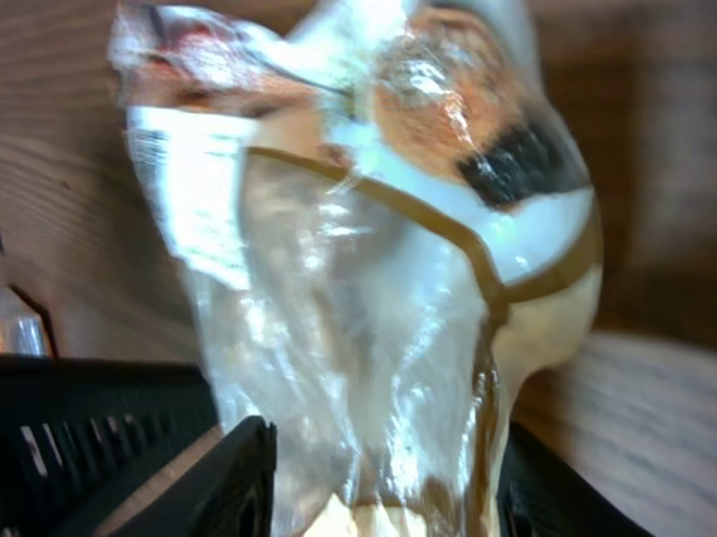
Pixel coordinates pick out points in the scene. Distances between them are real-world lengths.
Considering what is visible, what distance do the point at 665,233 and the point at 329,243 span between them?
69 millimetres

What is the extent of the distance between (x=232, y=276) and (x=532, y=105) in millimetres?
79

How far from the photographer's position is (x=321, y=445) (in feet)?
0.40

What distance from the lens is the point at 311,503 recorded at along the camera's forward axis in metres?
0.13

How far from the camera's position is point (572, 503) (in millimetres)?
60

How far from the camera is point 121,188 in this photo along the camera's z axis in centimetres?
20.5

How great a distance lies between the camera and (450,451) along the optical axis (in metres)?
0.10

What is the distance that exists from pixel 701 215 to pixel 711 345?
2.7cm

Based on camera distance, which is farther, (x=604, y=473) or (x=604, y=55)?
(x=604, y=473)

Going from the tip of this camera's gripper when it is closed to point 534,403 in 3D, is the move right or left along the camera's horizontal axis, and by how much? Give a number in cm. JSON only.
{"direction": "right", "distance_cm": 3.7}

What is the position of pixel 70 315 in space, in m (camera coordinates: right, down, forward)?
(-0.157, 0.026, 0.278)

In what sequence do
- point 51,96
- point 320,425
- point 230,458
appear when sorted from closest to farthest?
point 230,458 → point 320,425 → point 51,96

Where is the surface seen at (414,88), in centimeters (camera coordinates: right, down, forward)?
(1.1, -3.5, 9.4)

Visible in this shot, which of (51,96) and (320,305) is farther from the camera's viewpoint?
(51,96)

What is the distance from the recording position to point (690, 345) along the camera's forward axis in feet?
0.31

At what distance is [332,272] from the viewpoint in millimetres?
110

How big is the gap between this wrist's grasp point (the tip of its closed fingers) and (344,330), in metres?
0.03

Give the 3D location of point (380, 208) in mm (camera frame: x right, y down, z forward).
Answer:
(5, -12, 100)

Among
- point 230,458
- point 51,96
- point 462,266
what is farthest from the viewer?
point 51,96

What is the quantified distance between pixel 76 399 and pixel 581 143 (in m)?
0.14

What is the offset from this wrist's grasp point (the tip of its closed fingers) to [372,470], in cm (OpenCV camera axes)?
(-0.4, 1.4, 2.1)

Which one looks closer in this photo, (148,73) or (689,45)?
(689,45)

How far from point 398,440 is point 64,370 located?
94mm

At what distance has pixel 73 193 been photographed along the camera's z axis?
231 mm

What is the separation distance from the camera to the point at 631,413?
10.5 centimetres

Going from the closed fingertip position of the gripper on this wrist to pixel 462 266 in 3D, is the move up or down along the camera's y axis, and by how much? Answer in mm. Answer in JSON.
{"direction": "up", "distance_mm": 35}

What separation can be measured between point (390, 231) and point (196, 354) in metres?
0.14
